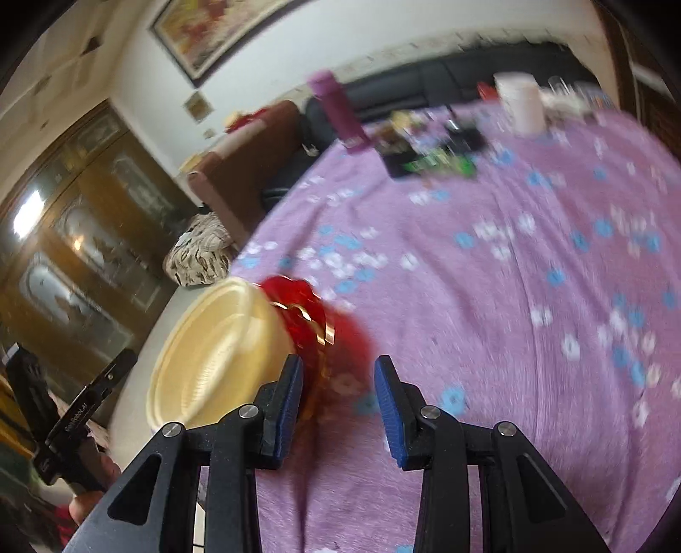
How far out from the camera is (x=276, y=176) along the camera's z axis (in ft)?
4.767

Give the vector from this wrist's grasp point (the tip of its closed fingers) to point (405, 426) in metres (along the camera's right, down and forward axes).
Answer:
(0.020, 0.005, -0.058)

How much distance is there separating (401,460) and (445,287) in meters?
0.202

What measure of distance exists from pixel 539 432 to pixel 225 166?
1529 millimetres

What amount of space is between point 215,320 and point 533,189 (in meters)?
0.408

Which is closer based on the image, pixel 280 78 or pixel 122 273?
pixel 280 78

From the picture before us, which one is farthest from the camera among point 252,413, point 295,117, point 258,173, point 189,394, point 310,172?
point 295,117

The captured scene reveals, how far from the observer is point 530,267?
0.659ft

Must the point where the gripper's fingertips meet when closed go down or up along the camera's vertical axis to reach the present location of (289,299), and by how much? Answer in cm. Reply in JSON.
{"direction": "up", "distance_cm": 3.1}

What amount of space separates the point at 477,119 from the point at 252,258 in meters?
0.459

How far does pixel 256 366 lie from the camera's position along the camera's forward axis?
0.154 metres

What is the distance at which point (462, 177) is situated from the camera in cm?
32.2

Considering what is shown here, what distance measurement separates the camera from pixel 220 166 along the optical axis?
46.41 inches

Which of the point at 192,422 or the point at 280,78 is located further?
the point at 280,78

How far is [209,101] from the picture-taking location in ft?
5.526

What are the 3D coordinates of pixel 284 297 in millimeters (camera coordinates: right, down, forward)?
(-53, 3, 264)

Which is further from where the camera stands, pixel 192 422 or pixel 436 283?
pixel 436 283

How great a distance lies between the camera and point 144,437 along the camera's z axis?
1471 mm

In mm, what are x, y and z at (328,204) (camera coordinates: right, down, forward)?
(-13, -155, 439)

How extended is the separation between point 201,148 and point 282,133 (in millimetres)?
1395

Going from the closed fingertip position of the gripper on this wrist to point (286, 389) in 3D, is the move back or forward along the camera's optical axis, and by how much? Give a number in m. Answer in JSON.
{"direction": "back", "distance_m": 0.037}

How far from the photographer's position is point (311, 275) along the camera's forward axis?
0.344 m

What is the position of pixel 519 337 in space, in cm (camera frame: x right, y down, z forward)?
(14.9, 3.6, 17.3)

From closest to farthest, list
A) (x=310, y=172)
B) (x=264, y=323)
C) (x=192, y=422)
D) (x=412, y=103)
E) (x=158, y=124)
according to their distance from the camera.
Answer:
(x=192, y=422)
(x=264, y=323)
(x=310, y=172)
(x=412, y=103)
(x=158, y=124)

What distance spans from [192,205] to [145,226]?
74.2 cm

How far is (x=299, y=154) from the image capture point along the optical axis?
1543 mm

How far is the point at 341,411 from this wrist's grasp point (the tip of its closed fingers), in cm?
10.3
